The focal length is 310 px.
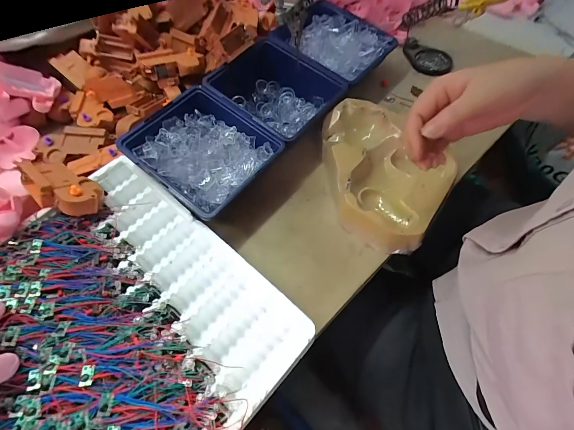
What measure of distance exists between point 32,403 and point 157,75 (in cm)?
43.5

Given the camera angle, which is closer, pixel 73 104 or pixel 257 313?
pixel 257 313

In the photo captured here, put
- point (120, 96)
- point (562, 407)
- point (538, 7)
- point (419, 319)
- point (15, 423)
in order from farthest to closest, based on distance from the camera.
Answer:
point (538, 7) → point (120, 96) → point (419, 319) → point (15, 423) → point (562, 407)

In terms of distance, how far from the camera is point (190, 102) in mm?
430

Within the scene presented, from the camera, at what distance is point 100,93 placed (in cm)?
49.0

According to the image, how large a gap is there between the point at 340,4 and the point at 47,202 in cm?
60.3

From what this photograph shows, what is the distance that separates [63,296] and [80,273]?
0.026 meters

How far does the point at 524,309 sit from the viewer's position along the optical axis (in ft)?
0.648

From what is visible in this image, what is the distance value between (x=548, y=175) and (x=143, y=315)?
1.019 m

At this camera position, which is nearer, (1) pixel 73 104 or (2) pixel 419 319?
(2) pixel 419 319

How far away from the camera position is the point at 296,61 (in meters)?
0.485

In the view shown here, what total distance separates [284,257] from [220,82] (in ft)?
0.895

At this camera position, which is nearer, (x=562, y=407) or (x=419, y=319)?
(x=562, y=407)

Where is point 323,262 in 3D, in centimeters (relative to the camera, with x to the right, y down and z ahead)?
(4.4, 5.7, 36.8)

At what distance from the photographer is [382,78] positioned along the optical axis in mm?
519

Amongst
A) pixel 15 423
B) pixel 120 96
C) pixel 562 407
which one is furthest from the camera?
pixel 120 96

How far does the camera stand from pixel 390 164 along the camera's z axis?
15.97 inches

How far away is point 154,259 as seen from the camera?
14.38 inches

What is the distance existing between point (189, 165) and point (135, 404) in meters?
0.250

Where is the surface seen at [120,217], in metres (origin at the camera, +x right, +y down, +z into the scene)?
(-0.210, 0.004, 0.387)

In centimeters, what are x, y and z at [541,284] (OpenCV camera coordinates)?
(15.9, 4.3, 19.2)

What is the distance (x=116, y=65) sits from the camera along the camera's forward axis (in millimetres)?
510

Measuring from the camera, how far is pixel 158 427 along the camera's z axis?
243 mm
